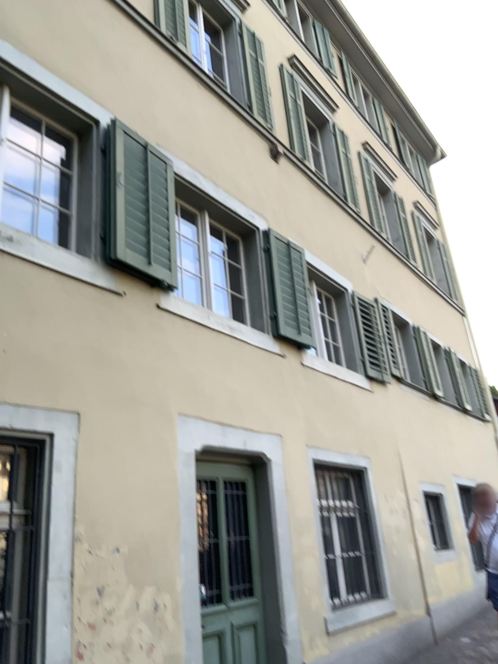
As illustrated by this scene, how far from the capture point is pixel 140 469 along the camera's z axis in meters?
3.66

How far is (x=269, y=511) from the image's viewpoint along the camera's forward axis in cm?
481

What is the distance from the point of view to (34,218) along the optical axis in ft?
12.5

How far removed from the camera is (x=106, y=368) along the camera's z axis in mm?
3678

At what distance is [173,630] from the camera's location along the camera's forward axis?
351 cm

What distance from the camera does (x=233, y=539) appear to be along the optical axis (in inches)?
179

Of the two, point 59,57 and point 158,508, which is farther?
point 59,57

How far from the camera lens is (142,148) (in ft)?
14.9

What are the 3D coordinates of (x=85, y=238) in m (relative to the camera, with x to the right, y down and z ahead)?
(-1.18, -0.66, 4.02)

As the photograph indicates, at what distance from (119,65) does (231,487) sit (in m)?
3.66

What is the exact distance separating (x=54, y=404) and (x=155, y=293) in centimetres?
129

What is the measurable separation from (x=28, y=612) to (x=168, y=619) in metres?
0.92

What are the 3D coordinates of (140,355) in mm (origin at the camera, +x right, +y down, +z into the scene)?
(-781, 179, 3967)

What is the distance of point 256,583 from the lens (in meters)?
4.59

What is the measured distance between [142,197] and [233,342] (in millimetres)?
1470

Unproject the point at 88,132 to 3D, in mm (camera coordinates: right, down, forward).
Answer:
(-1299, -1589, 4484)

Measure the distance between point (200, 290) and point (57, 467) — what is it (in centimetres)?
210

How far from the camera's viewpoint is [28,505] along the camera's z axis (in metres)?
3.15

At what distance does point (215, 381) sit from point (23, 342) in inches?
69.2
